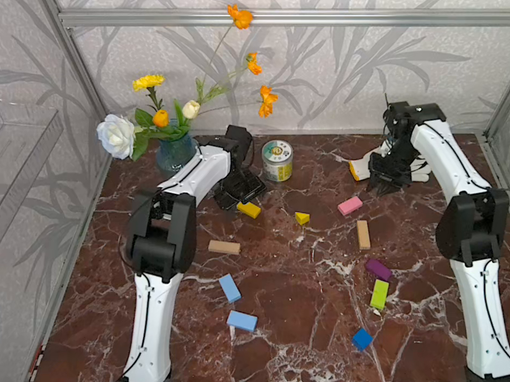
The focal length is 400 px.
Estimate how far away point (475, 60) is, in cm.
109.0
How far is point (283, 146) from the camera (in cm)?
108.8
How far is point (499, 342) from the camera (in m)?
0.665
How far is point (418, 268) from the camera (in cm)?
95.1
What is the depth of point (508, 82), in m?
1.136
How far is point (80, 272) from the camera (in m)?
0.949
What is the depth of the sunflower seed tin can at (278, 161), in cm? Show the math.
Endpoints: (278, 139), (278, 183)
True size ~ 12.3 cm
Size in pixels = 183 - 139 = 44 px
Depth = focal length * true size / size in pixels = 400 * 12.3 / 44 = 111.8 cm
